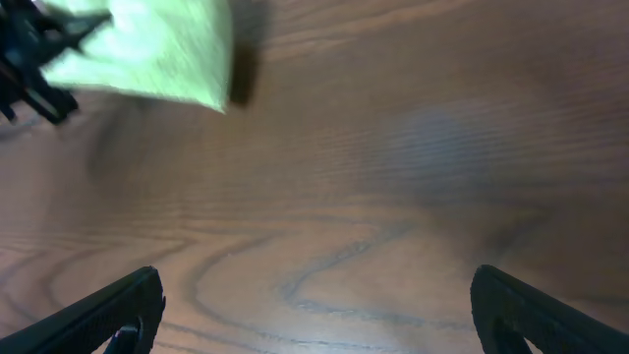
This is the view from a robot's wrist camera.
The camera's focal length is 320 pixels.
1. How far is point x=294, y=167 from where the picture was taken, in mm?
About 280 mm.
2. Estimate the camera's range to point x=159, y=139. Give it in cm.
About 36.1 cm.
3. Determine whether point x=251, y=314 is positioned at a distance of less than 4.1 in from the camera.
No.
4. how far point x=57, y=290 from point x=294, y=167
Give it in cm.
About 30.3 cm.
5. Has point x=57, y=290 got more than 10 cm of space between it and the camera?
Yes.
